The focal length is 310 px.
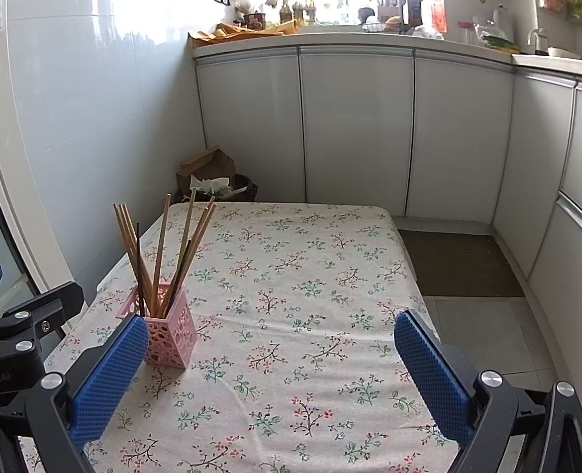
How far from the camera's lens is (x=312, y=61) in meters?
0.94

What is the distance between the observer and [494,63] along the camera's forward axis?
787 mm

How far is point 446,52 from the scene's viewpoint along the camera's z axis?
2.687ft

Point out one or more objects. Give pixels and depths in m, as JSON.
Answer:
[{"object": "holder", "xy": [170, 333], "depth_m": 0.347}]

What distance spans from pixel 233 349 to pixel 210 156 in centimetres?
79.6

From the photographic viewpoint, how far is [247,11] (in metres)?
1.31

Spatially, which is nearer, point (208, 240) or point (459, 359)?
point (459, 359)

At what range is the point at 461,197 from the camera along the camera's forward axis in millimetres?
1088

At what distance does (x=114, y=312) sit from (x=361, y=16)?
1.64 meters

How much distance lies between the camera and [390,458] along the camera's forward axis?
0.26 meters

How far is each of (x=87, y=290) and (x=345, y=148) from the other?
3.134ft

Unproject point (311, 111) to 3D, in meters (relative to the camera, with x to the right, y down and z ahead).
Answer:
(0.077, -0.449, 1.041)

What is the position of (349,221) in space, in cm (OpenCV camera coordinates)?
(13.6, -3.5, 70.4)

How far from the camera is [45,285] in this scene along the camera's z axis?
1.265 feet

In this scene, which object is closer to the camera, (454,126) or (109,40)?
(109,40)

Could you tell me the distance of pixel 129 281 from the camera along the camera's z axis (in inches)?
21.24

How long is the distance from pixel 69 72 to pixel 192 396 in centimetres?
69.5

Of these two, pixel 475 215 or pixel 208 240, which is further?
pixel 475 215
